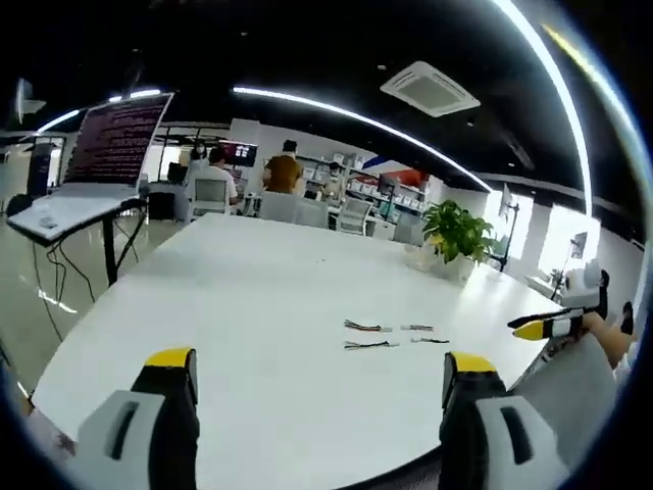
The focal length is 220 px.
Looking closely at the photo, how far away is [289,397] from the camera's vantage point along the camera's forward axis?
19.7 centimetres

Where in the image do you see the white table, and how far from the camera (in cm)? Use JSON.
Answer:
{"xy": [255, 296], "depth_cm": 39.2}

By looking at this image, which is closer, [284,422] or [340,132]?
[284,422]

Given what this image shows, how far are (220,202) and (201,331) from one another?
225.7 cm

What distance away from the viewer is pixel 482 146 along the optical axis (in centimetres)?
322.7

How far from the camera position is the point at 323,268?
621mm

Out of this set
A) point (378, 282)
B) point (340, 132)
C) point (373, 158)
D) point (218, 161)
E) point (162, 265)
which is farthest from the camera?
point (373, 158)

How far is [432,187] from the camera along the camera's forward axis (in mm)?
6116

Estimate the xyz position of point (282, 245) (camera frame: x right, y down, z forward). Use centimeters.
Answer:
(-14.9, -3.1, 76.6)

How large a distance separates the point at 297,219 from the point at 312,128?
487.6 cm

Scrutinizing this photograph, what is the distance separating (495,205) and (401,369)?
6.431 meters

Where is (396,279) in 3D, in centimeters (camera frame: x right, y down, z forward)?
(23.7, 8.2, 67.2)

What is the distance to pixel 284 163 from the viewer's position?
245.7 cm

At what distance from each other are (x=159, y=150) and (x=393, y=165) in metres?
6.774

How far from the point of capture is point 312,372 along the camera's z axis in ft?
0.799

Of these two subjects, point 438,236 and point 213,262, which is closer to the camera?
point 213,262

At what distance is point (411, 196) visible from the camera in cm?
595.7

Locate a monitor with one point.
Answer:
(113, 144)

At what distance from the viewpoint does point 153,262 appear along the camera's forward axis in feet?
1.291
